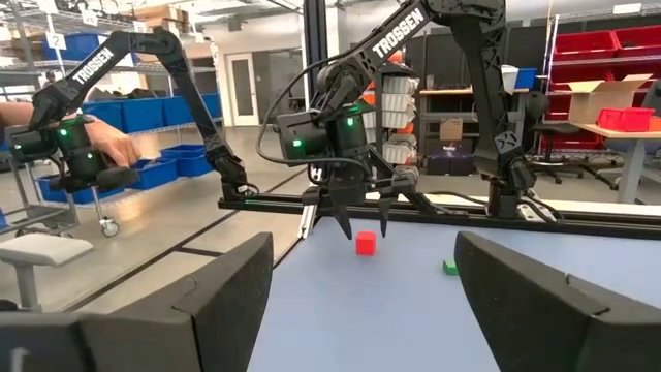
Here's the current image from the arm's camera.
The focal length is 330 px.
<question>What lateral correction lines the TCP up with the red block seen at (366,239) (inches)?</question>
<answer>right: 1.7</answer>
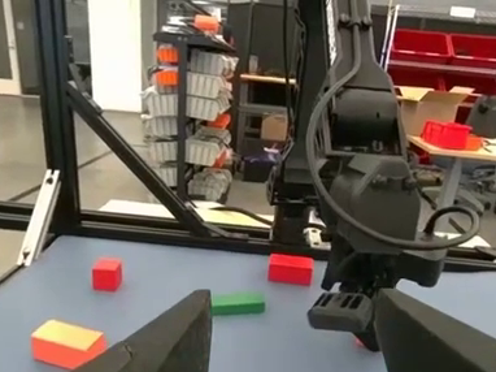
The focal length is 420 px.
<question>What lateral correction lines the TCP up with the green block seen at (230,303) (inches)?</question>
<answer>left: 1.5</answer>
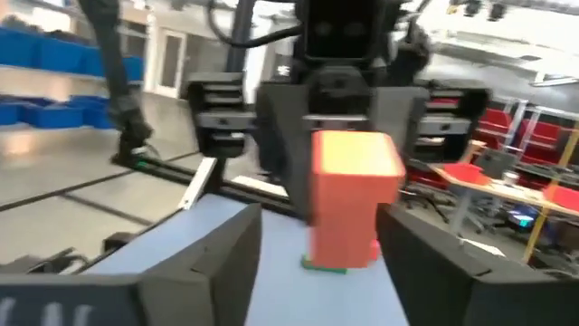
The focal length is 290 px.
<question>What lateral correction lines the TCP up with the red block seen at (358,172) (inches)?</question>
<answer>right: 0.6</answer>
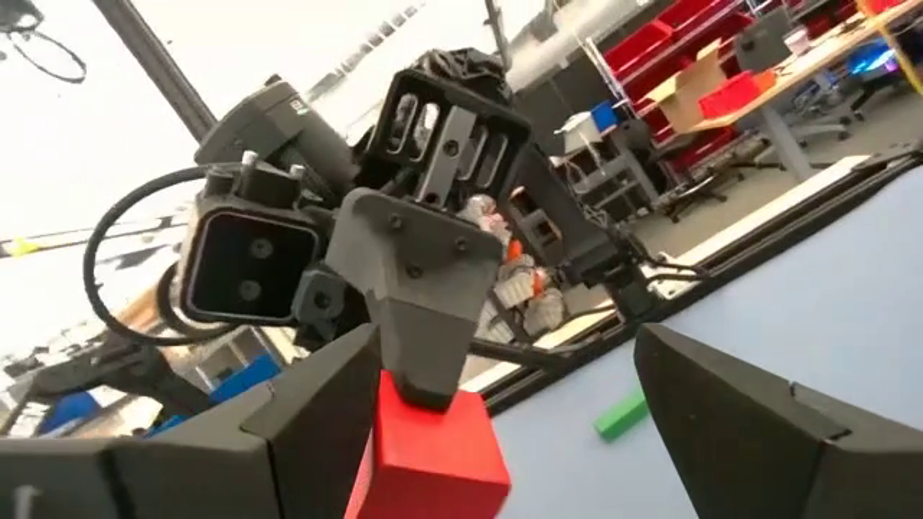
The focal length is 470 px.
<question>What lateral correction lines the TCP up with the red block seen at (434,475) (inches)?</question>
<answer>left: 0.7</answer>
